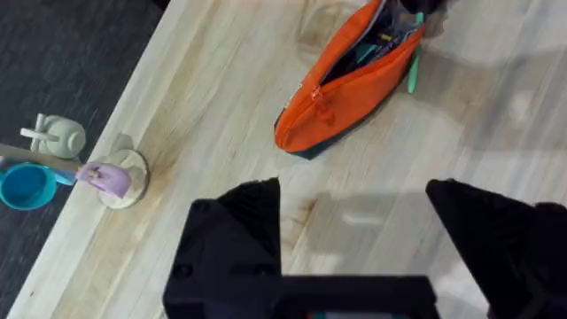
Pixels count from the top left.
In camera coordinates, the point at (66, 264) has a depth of 55.0 cm.
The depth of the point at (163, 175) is 52.6 cm.
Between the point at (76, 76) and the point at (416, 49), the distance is 204.6 cm.
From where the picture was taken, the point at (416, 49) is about 43.7 cm away.
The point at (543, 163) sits 37.1 cm from the camera.
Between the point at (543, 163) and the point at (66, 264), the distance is 71.3 cm.
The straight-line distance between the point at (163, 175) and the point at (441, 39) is 45.7 cm.
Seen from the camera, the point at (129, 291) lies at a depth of 50.4 cm.
